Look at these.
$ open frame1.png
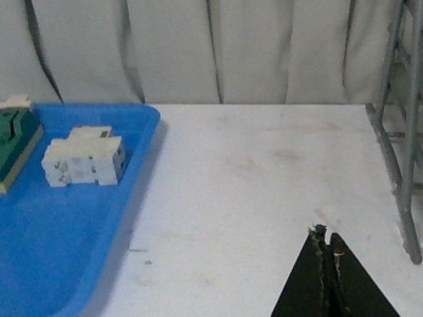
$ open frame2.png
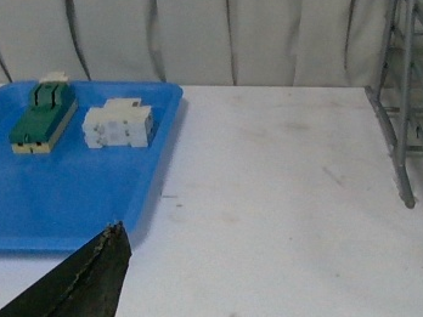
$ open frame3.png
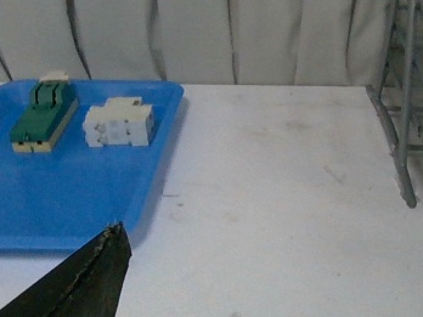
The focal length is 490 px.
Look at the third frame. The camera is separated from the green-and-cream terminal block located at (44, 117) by 60.0 centimeters.
